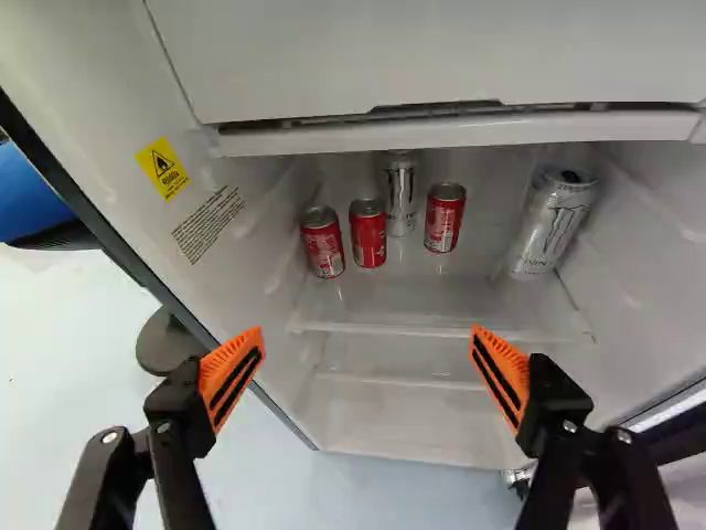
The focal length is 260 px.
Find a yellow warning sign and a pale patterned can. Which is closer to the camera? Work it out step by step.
Yellow warning sign: pixel (163, 168), depth ≈ 17.7 cm
Pale patterned can: pixel (552, 224), depth ≈ 31.7 cm
Depths: 17.7 < 31.7
Closer to the camera: yellow warning sign
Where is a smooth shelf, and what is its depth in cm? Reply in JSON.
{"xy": [441, 296], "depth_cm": 59.2}
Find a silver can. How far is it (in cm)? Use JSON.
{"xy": [403, 199], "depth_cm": 43.6}
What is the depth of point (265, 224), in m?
0.306
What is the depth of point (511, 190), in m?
0.469
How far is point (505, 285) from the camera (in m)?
0.552
